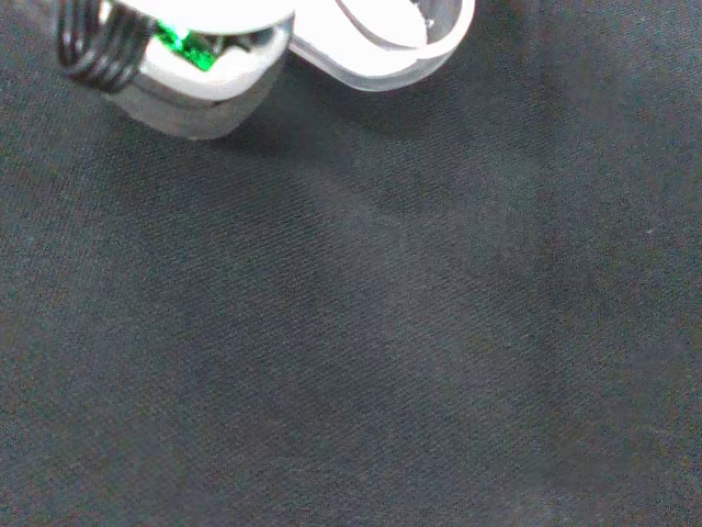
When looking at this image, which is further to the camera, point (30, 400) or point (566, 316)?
point (566, 316)

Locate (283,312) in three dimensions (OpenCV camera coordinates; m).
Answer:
(-0.013, 0.009, 0.119)

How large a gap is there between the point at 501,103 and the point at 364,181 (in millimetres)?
40

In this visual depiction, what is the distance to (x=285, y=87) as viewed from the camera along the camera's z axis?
0.14 meters

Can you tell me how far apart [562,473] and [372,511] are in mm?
36

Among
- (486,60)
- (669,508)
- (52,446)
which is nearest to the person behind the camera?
(52,446)

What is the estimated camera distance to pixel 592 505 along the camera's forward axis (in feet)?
0.40

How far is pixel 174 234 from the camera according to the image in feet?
0.39

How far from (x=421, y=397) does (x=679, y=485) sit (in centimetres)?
5.3

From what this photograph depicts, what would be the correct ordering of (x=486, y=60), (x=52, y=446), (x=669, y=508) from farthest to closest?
(x=486, y=60)
(x=669, y=508)
(x=52, y=446)

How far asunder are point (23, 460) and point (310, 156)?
72 millimetres

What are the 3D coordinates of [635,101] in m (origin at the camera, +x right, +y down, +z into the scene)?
(0.068, -0.039, 0.162)

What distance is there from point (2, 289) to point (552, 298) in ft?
0.33

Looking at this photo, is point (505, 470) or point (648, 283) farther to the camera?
point (648, 283)

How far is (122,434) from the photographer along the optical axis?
10.5cm

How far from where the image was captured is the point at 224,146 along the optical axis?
0.420 feet

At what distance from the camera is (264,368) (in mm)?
114

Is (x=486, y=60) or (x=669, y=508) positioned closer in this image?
(x=669, y=508)

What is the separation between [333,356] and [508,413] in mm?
34

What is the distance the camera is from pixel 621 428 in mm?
128

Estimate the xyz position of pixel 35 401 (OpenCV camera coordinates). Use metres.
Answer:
(-0.048, 0.021, 0.103)

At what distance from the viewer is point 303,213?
0.13 metres

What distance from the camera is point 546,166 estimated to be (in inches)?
5.81
